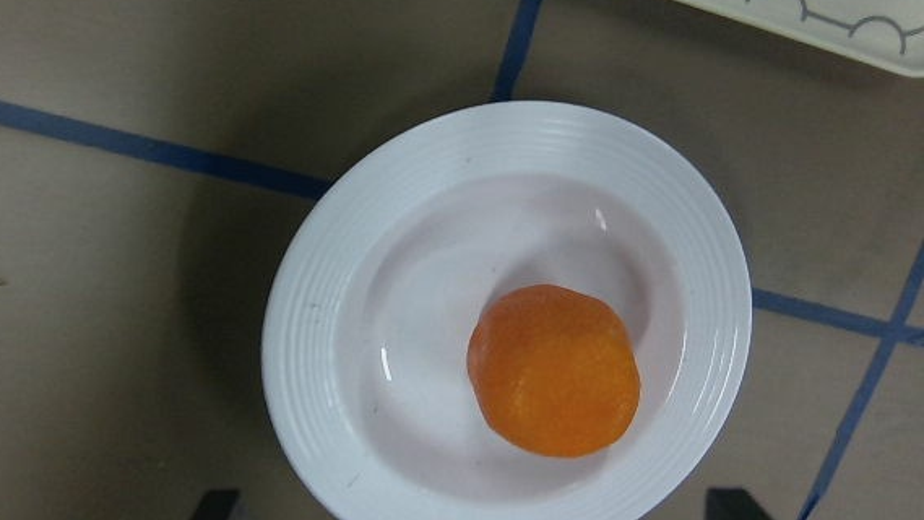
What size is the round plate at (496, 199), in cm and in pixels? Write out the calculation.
Actual size ≈ 21.9 cm
Edges: (330, 511), (682, 158)
Size in the image = √((682 − 330)² + (511 − 158)²) = 499 px
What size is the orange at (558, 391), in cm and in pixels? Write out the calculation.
Actual size ≈ 7.3 cm
Edges: (527, 288), (579, 456)
Size in the image = √((579 − 527)² + (456 − 288)²) = 176 px
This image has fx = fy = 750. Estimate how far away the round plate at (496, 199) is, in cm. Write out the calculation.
Distance = focal length × actual size ÷ size in the image = 750 × 21.9 ÷ 499 = 32.9 cm
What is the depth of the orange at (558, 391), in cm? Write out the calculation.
Distance = focal length × actual size ÷ size in the image = 750 × 7.3 ÷ 176 = 31.1 cm
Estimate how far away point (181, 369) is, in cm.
34.6
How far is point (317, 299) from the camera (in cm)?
31.4
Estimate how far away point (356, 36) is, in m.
0.317
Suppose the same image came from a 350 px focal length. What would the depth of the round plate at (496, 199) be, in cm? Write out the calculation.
Distance = focal length × actual size ÷ size in the image = 350 × 21.9 ÷ 499 = 15.4 cm
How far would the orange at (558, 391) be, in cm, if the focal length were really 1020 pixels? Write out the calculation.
Distance = focal length × actual size ÷ size in the image = 1020 × 7.3 ÷ 176 = 42.3 cm
